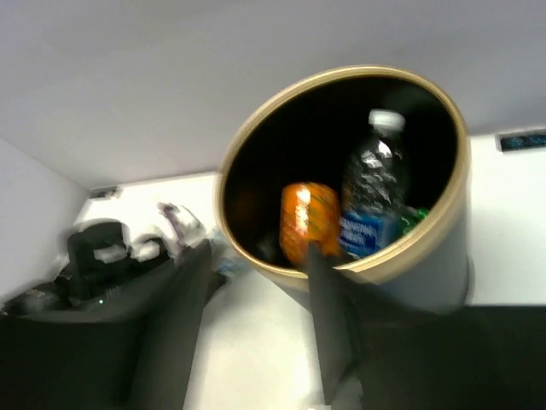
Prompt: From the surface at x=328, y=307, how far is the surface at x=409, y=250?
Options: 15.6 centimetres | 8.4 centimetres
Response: 15.6 centimetres

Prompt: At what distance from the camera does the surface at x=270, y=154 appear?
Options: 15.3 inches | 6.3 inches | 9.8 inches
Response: 15.3 inches

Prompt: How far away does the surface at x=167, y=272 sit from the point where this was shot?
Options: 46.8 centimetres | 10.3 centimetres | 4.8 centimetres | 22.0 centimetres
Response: 10.3 centimetres

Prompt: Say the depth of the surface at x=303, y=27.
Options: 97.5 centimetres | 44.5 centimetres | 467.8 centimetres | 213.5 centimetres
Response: 44.5 centimetres

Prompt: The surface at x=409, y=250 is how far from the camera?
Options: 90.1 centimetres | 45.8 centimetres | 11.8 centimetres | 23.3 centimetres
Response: 23.3 centimetres

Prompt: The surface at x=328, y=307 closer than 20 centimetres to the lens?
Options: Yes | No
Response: Yes

